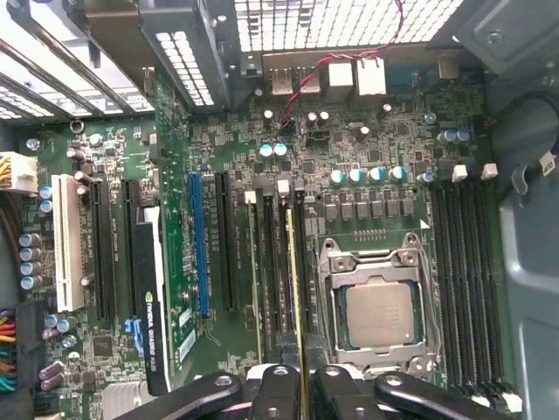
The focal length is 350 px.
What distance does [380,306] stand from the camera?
225mm

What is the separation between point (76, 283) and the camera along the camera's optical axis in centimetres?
21.7

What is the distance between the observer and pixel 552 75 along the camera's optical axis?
7.28 inches

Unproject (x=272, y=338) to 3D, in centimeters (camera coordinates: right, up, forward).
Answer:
(-0.4, -8.0, 22.6)

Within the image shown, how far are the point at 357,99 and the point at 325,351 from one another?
15.4 centimetres

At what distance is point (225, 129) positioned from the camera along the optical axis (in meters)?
0.235

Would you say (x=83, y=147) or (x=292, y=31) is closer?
(x=292, y=31)

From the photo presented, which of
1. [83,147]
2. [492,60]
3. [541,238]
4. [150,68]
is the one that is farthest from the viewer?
[83,147]

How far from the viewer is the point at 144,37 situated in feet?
0.463

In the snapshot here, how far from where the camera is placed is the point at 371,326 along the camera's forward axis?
224mm

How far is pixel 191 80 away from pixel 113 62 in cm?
4.0

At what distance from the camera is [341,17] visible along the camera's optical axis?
17.3 cm

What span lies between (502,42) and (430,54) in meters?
0.048

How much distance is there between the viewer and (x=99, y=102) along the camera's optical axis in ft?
0.689

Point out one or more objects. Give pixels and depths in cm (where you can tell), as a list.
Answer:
- CPU socket (376, 306): 22.5 cm
- ram (295, 297)

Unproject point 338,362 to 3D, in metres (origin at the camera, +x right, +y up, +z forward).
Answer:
(0.039, -0.095, 0.222)

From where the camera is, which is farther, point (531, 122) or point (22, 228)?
point (22, 228)

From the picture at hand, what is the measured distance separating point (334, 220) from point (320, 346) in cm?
10.7
